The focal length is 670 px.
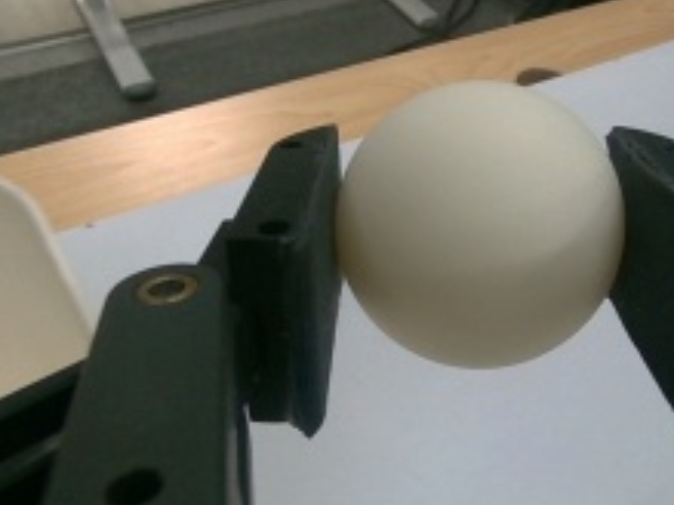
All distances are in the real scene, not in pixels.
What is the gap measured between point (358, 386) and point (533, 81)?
0.332m

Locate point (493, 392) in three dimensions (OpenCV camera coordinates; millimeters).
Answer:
(73, 65, 305)

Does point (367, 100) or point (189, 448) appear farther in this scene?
point (367, 100)

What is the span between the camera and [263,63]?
1721 mm

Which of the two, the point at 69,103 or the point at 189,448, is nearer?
the point at 189,448

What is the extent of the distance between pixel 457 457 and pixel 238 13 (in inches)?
70.40

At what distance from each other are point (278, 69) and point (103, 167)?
1.331m

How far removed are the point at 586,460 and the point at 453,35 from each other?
5.651 feet

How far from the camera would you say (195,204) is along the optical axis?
38.6cm

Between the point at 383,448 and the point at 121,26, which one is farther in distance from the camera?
the point at 121,26

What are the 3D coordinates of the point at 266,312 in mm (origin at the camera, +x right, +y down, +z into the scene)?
(-8, 7, 81)

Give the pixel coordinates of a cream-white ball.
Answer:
(478, 223)

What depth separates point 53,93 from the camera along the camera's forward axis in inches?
62.37

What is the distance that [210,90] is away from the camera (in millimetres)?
1625

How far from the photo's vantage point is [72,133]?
1.491 metres

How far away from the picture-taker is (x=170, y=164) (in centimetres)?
43.9

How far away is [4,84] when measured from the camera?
1596 millimetres

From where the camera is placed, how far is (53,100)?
5.141ft
